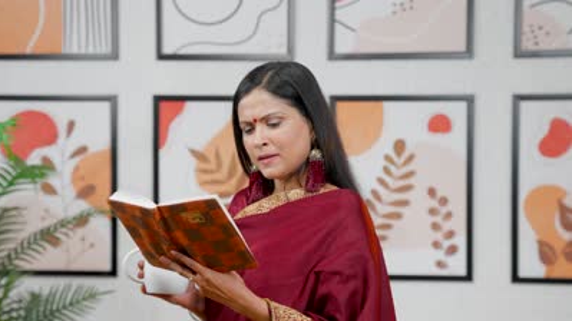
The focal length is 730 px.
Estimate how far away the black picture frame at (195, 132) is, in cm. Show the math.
Opposite edges: (191, 95), (191, 195)
Actual size ≈ 36.0 cm
Apparent size = 195 − 95 = 100 px
Distance from the camera = focal length × actual size / apparent size = 730 × 36.0 / 100 = 262.8 cm
